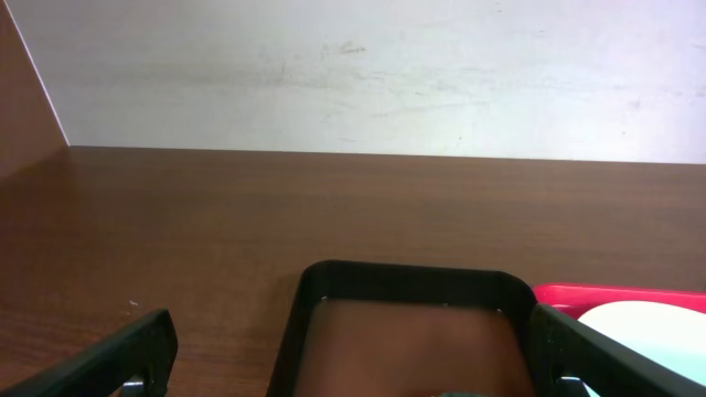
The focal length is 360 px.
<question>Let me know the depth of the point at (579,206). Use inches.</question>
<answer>19.0</answer>
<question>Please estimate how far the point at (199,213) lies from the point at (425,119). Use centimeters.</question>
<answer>37.1</answer>
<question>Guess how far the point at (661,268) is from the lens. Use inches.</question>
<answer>14.7</answer>
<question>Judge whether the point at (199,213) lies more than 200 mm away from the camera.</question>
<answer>yes</answer>
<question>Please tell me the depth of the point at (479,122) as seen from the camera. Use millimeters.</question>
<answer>587</answer>
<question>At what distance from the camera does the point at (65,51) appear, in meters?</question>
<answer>0.553</answer>
